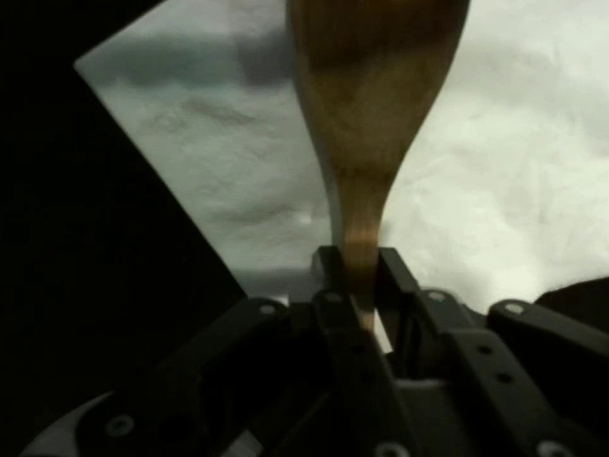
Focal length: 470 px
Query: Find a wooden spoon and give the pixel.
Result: (376, 113)
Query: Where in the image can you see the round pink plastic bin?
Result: not in this picture
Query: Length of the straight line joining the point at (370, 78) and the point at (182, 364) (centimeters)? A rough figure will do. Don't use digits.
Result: nine centimetres
